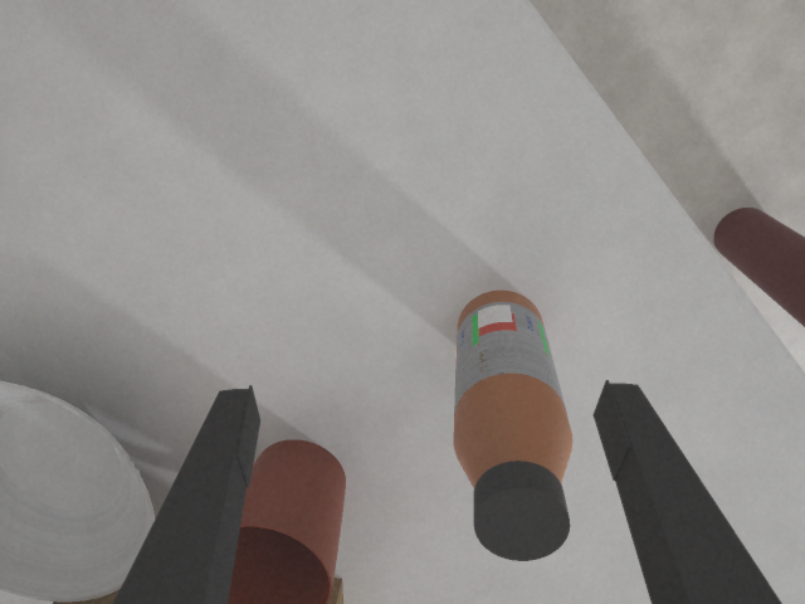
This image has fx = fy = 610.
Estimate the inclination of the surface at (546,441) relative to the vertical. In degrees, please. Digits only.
19
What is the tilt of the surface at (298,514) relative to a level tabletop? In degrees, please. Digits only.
86
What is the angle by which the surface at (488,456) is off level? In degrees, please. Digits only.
71
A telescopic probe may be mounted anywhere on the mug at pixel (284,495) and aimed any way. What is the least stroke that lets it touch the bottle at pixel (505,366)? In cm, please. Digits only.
9.8
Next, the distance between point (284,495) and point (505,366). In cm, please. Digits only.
14.3
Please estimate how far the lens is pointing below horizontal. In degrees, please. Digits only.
66
